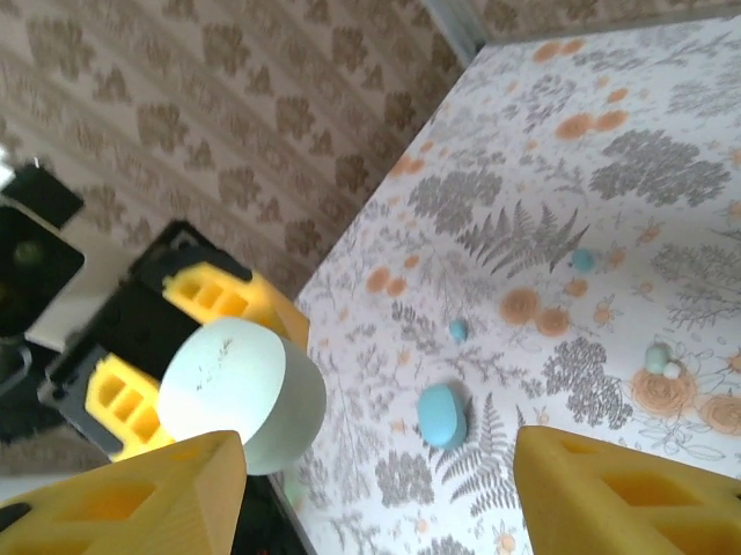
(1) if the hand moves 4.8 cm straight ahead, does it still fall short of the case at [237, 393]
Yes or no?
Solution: No.
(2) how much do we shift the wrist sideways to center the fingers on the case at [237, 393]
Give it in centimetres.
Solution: Left by 3.8 cm.
